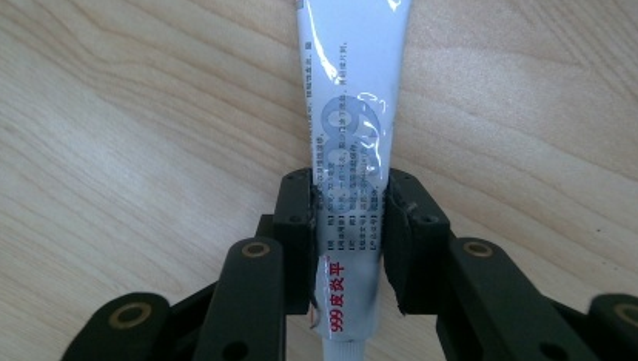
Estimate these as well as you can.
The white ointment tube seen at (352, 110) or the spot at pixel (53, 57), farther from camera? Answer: For the white ointment tube seen at (352, 110) versus the spot at pixel (53, 57), the deeper object is the spot at pixel (53, 57).
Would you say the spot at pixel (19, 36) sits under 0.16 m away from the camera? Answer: yes
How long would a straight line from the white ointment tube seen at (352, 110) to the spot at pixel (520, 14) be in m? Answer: The straight-line distance between the white ointment tube seen at (352, 110) and the spot at pixel (520, 14) is 0.060 m.
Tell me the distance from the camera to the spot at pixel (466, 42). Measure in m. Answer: The spot at pixel (466, 42) sits 0.094 m from the camera.
